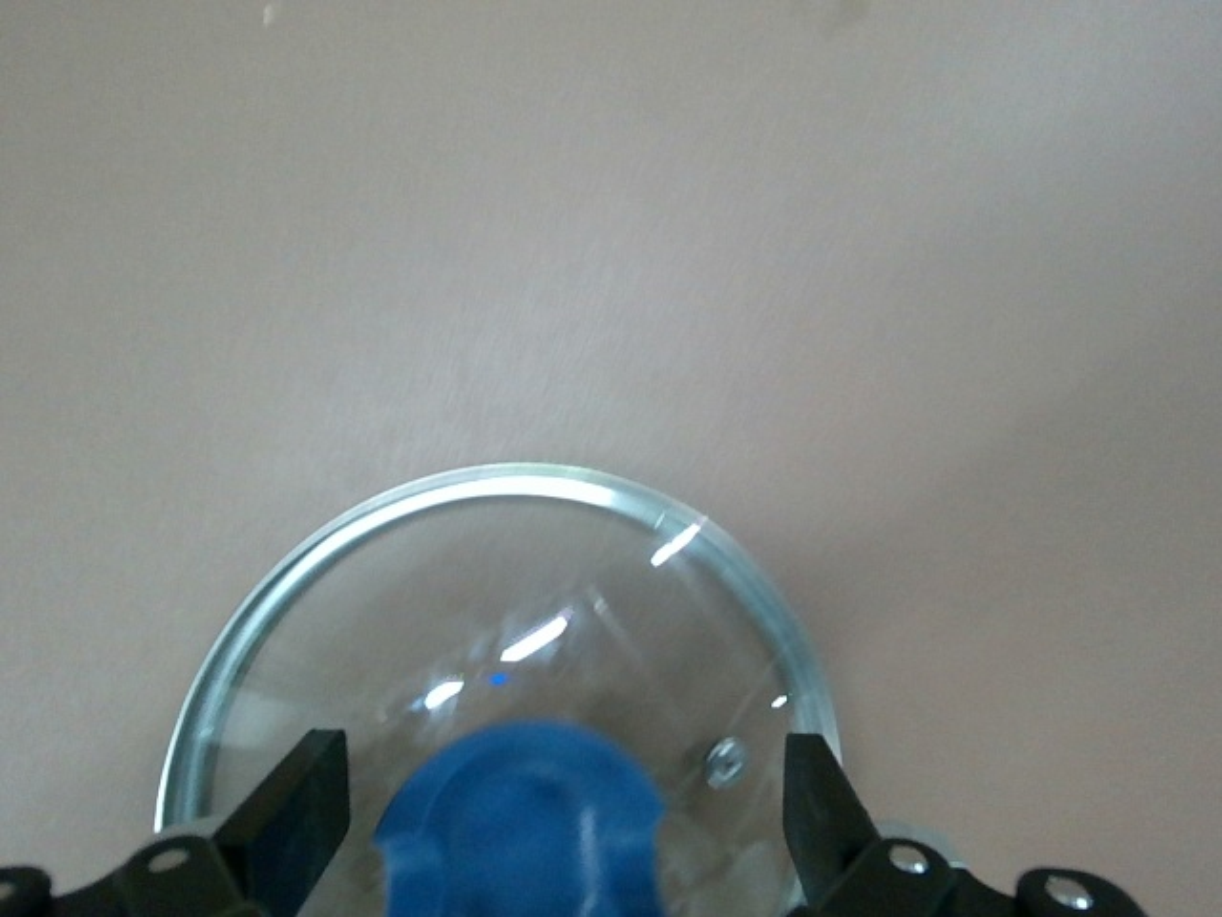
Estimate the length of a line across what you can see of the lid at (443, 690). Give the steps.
Real size ~ 16.3 cm
Edges: (191, 690), (825, 690)
Size in the image = 825 - 191 = 634 px
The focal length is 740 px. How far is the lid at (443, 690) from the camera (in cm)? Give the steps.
Depth = focal length * real size / size in the image = 740 * 16.3 / 634 = 19.0 cm
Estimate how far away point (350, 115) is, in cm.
20.4
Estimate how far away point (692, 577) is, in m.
0.201
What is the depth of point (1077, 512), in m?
0.220
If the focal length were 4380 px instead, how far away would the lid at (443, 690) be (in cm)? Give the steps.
Depth = focal length * real size / size in the image = 4380 * 16.3 / 634 = 112.6 cm
